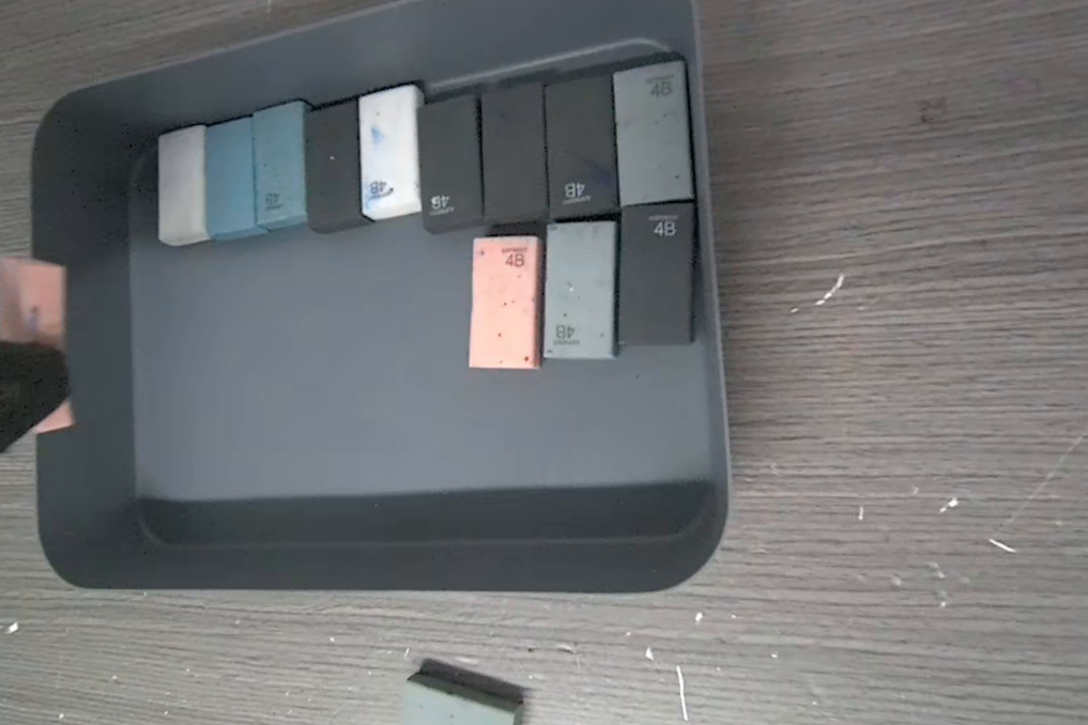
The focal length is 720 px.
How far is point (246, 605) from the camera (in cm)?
30.9
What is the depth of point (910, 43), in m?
0.233
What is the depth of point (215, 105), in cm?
30.0
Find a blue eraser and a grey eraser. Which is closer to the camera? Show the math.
Blue eraser: at (276, 123), depth ≈ 29.5 cm
Grey eraser: at (455, 720), depth ≈ 26.5 cm
Depths: 26.5 < 29.5
Closer to the camera: grey eraser
